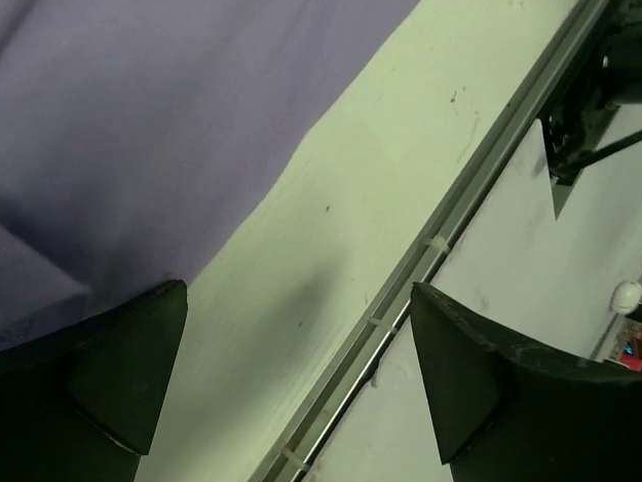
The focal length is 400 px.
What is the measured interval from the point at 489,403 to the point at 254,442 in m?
0.15

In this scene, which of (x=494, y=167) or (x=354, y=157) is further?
(x=494, y=167)

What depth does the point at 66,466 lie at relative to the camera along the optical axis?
0.259 ft

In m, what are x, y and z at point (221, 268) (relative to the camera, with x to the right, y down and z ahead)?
(-0.042, 0.012, 0.168)

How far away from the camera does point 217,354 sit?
17.6 cm

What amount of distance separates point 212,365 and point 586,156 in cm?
33.7

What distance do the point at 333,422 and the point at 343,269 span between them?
0.297ft

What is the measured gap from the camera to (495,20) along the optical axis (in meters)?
0.25

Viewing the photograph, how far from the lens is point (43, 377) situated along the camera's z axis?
0.07 m

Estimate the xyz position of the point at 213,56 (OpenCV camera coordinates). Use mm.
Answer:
(-39, -67, 145)

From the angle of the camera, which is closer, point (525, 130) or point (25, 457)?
point (25, 457)

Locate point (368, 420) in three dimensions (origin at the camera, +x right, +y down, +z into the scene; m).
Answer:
(0.030, 0.113, 0.251)

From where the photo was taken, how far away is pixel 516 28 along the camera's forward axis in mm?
266

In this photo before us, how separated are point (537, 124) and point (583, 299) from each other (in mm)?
299

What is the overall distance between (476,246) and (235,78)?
0.20 meters

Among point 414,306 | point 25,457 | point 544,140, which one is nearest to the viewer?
point 25,457

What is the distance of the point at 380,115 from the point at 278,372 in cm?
14.0

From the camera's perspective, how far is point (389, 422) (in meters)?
0.27

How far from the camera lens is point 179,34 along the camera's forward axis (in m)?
0.14

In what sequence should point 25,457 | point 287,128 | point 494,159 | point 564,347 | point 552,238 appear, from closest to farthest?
point 25,457
point 287,128
point 494,159
point 552,238
point 564,347

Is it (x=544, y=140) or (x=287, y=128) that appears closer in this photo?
(x=287, y=128)

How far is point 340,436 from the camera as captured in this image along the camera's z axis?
0.24 m

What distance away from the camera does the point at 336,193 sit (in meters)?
0.20
